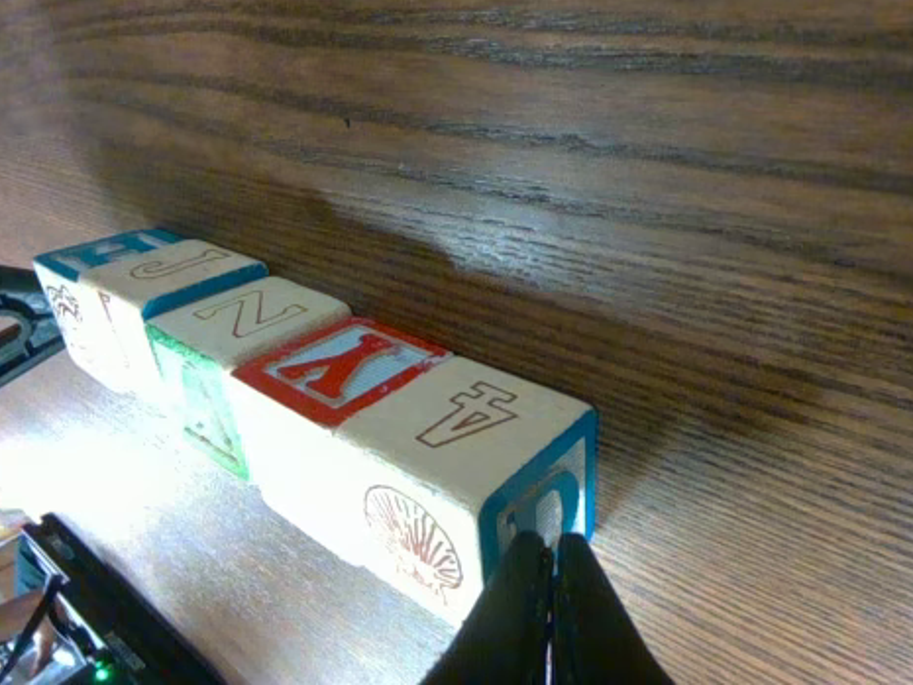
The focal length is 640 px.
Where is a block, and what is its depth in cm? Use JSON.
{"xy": [226, 328], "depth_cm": 12.4}
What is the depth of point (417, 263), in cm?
11.8
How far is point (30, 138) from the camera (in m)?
0.216
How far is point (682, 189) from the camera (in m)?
0.081
